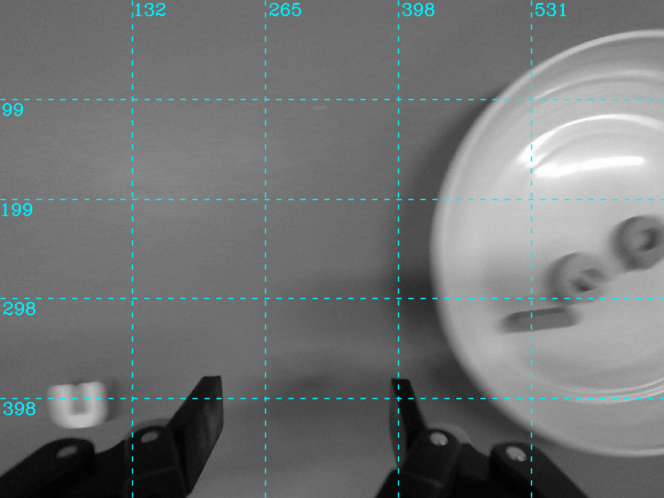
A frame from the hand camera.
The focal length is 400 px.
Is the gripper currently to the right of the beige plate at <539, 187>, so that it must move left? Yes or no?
No.

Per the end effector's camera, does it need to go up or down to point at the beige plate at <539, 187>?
up

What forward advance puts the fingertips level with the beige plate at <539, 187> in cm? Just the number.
5.0

